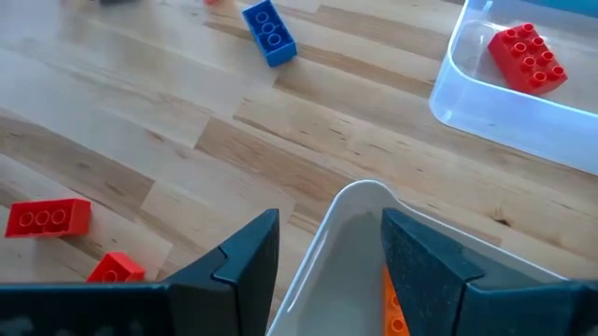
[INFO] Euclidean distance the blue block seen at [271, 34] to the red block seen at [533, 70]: 24.3 cm
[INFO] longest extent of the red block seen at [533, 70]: 6.6 cm
